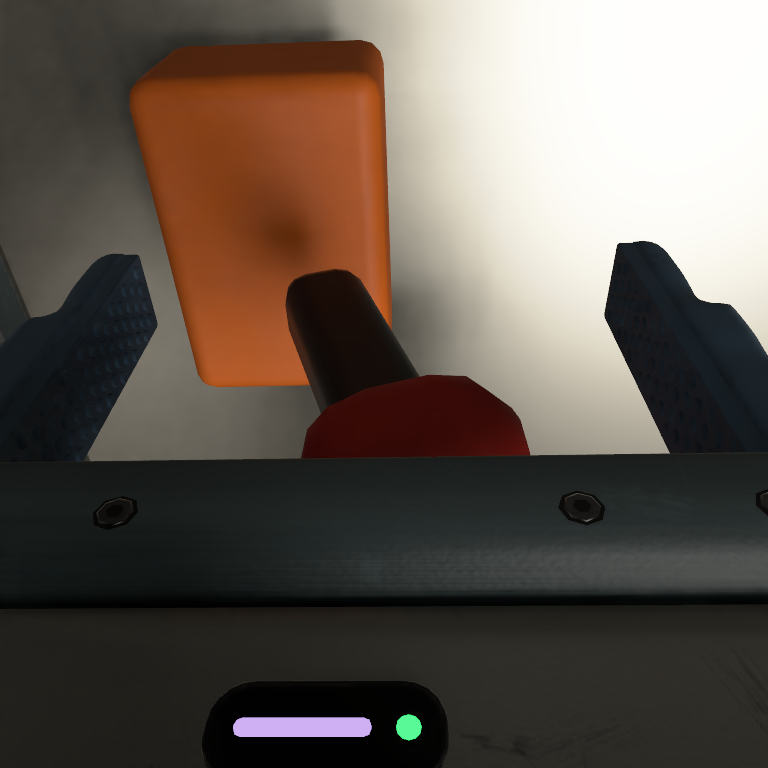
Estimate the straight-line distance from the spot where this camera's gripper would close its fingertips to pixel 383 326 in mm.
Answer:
20

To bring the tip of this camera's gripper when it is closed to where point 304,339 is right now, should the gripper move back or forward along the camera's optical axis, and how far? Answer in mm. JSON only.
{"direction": "forward", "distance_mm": 21}

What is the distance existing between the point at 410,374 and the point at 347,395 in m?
0.017

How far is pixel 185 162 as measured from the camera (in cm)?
21.6

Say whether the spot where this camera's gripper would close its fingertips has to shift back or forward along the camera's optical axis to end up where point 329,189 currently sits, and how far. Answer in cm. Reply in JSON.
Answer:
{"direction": "forward", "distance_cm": 5.9}

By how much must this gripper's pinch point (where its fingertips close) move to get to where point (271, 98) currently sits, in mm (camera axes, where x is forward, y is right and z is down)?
(42, -33, -63)

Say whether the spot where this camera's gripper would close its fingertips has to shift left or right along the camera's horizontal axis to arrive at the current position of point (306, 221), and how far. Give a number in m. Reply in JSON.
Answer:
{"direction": "left", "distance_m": 0.025}

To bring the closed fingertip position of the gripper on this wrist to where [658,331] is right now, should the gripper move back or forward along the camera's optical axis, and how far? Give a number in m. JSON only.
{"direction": "back", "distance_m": 0.034}

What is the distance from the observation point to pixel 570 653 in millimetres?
57

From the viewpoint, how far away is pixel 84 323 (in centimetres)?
13.2

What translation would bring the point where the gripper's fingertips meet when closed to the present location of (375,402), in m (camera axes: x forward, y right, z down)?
(-0.029, 0.000, 0.028)

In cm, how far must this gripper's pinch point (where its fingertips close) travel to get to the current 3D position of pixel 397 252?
17.6

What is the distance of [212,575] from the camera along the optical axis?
6.6 centimetres

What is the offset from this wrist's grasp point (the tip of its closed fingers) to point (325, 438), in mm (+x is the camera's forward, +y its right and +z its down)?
(-31, -10, 35)

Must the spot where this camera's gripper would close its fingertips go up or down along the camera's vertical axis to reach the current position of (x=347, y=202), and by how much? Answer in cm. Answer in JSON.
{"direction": "up", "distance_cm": 3.7}

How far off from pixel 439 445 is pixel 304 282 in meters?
0.091

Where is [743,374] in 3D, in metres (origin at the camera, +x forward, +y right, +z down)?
(0.110, 0.059, -0.002)

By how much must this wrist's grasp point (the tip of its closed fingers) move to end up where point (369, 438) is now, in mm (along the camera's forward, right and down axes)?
(-36, -1, 34)

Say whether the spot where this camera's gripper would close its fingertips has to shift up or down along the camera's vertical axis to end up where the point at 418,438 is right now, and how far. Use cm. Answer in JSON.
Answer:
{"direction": "down", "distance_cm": 3.4}
